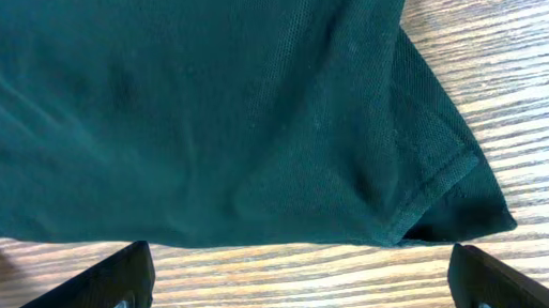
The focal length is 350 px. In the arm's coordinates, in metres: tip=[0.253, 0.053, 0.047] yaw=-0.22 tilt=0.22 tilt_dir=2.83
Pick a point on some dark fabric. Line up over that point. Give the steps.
Dark fabric: pixel (213, 110)
Going straight down, the gripper lands at: (340, 161)
Offset right in the image: about -0.058 m
Offset up in the image: about 0.018 m
Image right, in the arm's axes = (cos(yaw), sin(yaw)) = (cos(-0.22), sin(-0.22)) = (0.976, -0.218)
Image up, in the arm's axes = (-sin(yaw), cos(yaw)) = (0.218, 0.976)
Move = offset right * image right + offset up * image up = -0.058 * (0.976, -0.218) + 0.018 * (0.218, 0.976) = (-0.053, 0.030) m
New position = tip + move = (0.253, 0.053) + (-0.053, 0.030) = (0.200, 0.083) m
Distance to move = sqrt((-0.053)^2 + 0.030^2) = 0.061 m
Already lined up (within 0.02 m)? 0.061 >= 0.02, so no
